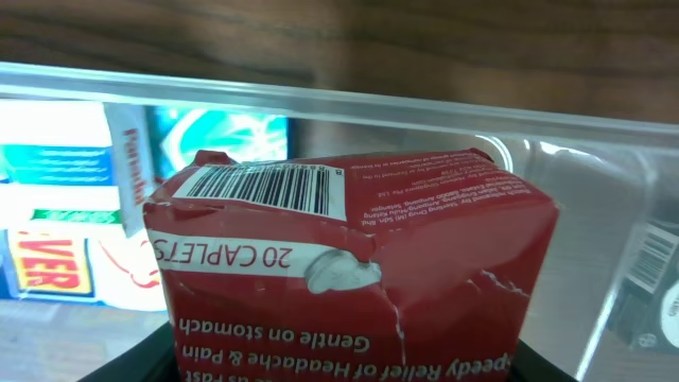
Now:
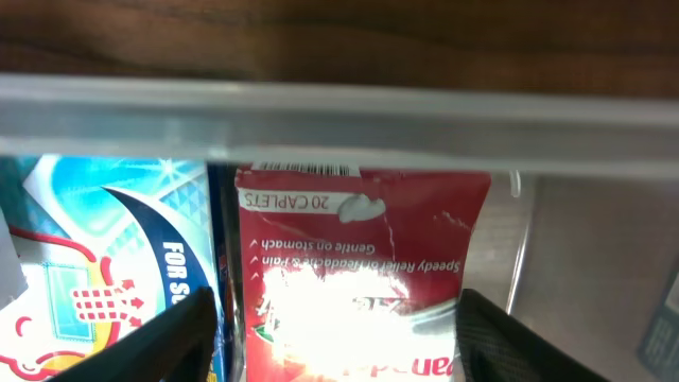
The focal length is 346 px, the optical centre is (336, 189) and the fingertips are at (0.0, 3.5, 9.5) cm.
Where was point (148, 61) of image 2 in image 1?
[242, 62]
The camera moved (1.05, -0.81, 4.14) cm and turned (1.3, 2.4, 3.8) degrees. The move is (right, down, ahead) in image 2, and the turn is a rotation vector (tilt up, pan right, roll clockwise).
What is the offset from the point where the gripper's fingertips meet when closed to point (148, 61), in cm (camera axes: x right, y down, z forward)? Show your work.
In image 1: (242, 62)
Lens distortion: small
Without the rotation = (242, 62) rotated by (-1.3, -2.4, -3.8) degrees = (219, 76)
Shift in x = 219 - 148 = 71 px
Pixels from centre = 219 - 336 = -117 px
Depth = (focal length * move right - pixels from centre * move ahead) / shift = (346 * 1.05 - (-117) * 4.14) / 71 = (363.3 - (-484.38)) / 71 = 847.68 / 71 = 11.9 cm
Right of the camera: about -6.6 cm
Down from the camera: about -4.5 cm
Offset = (right, down, depth) - fingertips = (-6.6, -4.5, 11.9) - (0.0, 3.5, 9.5) = (-6.6, -8.0, 2.4) cm
Is that point where the fingertips would close? no
